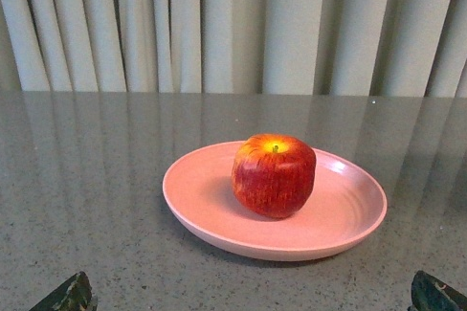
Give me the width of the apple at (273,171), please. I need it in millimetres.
67
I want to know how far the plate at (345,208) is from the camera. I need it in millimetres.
349
